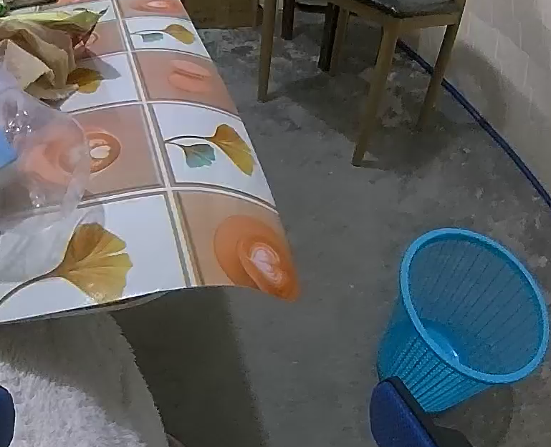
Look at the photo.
**Question:** Distance from the surface at 493,59 to the surface at 178,115?
A: 2806 millimeters
B: 1315 millimeters
C: 5990 millimeters
D: 616 millimeters
**Answer:** B

**Question:** Guess how far the surface at 458,84 is from the lens.
A: 2216 millimeters
B: 3461 millimeters
C: 1418 millimeters
**Answer:** C

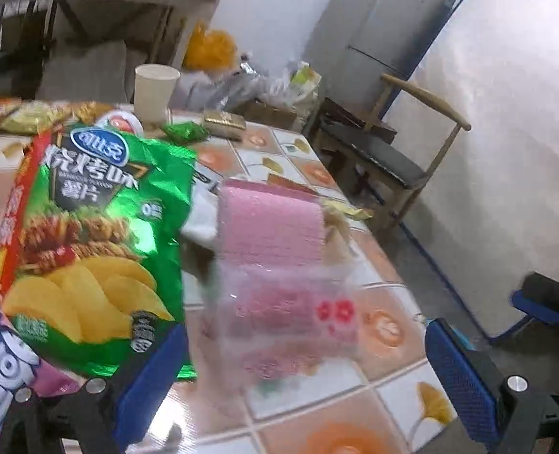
**Question:** Distance from the surface at 406,237 to the surface at 187,107?
A: 1391 millimeters
B: 6276 millimeters
C: 2955 millimeters
D: 655 millimeters
**Answer:** A

**Question:** Guess how far the surface at 253,228 is from the lens.
A: 388 millimeters
B: 1438 millimeters
C: 747 millimeters
D: 201 millimeters
**Answer:** D

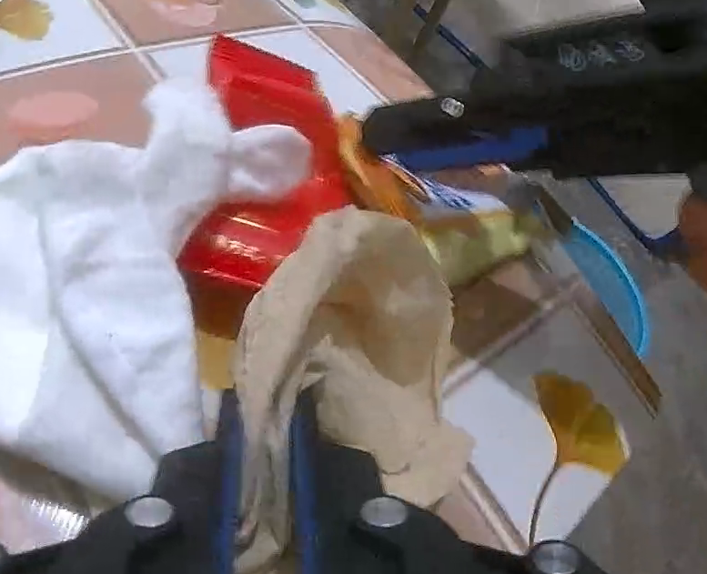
**Question:** Distance from the surface at 469,40 to the surface at 77,441?
A: 3232 millimeters
B: 1550 millimeters
**Answer:** B

**Question:** Guess how far the surface at 77,441 is from the lens.
A: 104 millimeters
B: 51 millimeters
**Answer:** A

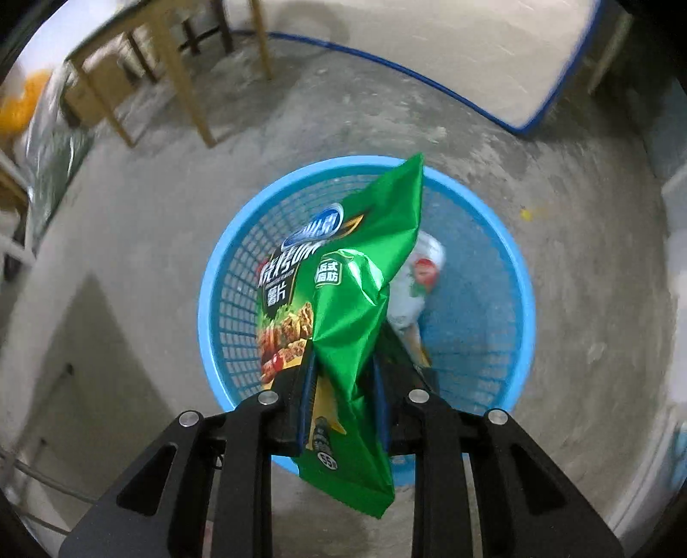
**Question:** Distance from the surface at 248,249 to the surface at 337,111?
A: 351 millimeters
B: 507 millimeters
C: 733 millimeters
**Answer:** B

**Question:** Guess how far the surface at 210,194 is from the lens.
A: 458 millimeters
B: 300 millimeters
**Answer:** A

